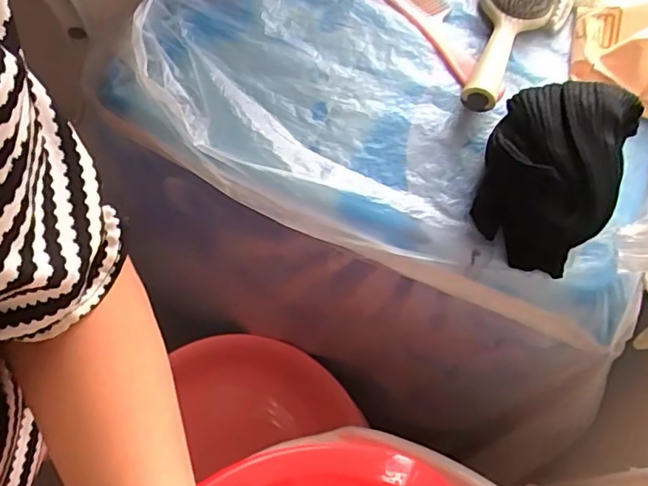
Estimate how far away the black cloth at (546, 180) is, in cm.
43.2
